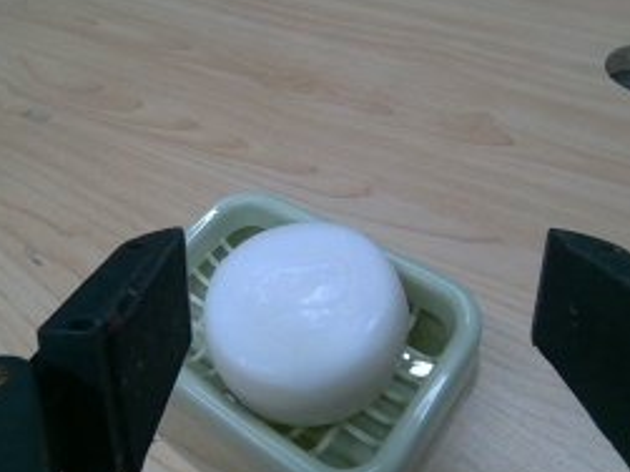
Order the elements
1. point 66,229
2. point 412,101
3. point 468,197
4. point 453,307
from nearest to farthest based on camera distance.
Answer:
point 453,307, point 468,197, point 66,229, point 412,101

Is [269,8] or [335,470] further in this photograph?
[269,8]

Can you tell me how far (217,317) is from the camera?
17.1 centimetres

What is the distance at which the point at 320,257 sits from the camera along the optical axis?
7.01 inches

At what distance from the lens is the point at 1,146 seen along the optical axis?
13.30 inches

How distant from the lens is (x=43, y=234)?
0.281m

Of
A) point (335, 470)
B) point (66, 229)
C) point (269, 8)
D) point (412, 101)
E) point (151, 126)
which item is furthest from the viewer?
point (269, 8)

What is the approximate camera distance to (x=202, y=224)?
0.223 metres

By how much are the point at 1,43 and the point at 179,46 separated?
0.156m

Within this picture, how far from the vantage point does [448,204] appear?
0.835ft

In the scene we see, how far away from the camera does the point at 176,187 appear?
289 mm

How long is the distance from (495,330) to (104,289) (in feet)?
0.556

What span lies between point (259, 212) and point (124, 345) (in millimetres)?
158

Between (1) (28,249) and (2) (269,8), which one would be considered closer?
(1) (28,249)

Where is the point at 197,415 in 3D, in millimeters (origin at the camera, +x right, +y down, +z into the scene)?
(-41, 62, 189)

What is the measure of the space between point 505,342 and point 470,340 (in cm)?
4.0

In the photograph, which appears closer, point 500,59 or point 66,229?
point 66,229

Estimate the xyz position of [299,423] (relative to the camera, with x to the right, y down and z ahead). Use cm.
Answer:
(-0.5, 5.8, 16.7)

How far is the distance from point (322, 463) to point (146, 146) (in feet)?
0.721

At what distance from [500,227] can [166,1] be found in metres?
0.325

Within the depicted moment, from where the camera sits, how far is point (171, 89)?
0.350m

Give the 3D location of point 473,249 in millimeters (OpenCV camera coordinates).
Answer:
(68, 6, 236)

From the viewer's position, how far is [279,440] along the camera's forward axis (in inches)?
6.38
